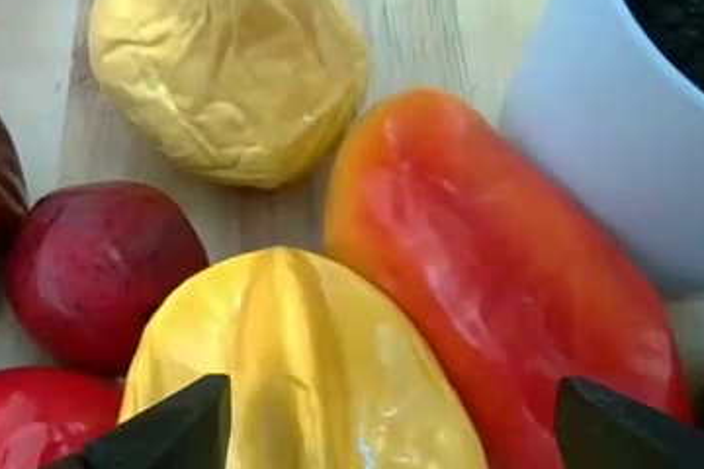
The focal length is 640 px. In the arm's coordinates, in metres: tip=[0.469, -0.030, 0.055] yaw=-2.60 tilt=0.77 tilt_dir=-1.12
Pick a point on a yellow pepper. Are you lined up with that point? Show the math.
Yellow pepper: pixel (304, 448)
Where the gripper would land if it went straight down: (386, 414)
Offset right in the picture ≈ -0.015 m
Offset up in the picture ≈ -0.007 m
Picture right, in the arm's axes = (cos(yaw), sin(yaw)) = (cos(-2.60), sin(-2.60)) = (-0.857, -0.516)
Picture up, in the arm's axes = (-sin(yaw), cos(yaw)) = (0.516, -0.857)
Move = offset right · picture right + offset up · picture up = -0.015 · (-0.857, -0.516) + (-0.007) · (0.516, -0.857) = (0.009, 0.014) m
Goal = tip + move = (0.469, -0.030) + (0.009, 0.014) = (0.478, -0.016) m
Distance to move = √(0.009² + 0.014²) = 0.017 m
Lined up (within 0.02 m)? 0.017 < 0.02, so yes
